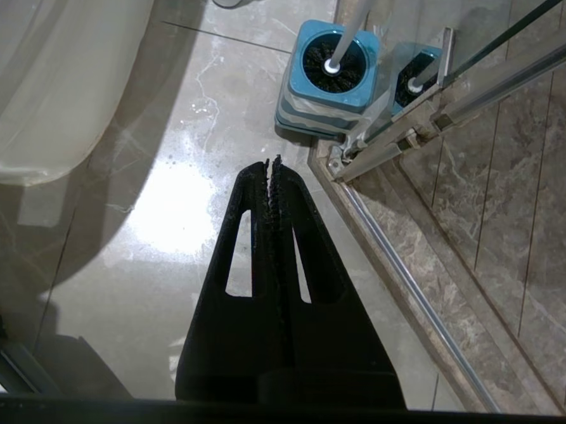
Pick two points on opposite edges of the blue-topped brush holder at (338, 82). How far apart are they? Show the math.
Physical span ≈ 10.7 cm
Edges: (285, 70), (373, 90)
Apparent span = √((373 − 285)² + (90 − 70)²) = 90 px
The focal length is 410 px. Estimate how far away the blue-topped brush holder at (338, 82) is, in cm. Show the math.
Depth = focal length × physical span ÷ apparent span = 410 × 10.7 ÷ 90 = 48.7 cm
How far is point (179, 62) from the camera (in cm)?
66.6
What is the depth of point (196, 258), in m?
0.632
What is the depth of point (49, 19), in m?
0.337
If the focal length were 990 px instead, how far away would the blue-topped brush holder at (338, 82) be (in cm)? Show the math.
Depth = focal length × physical span ÷ apparent span = 990 × 10.7 ÷ 90 = 117.7 cm
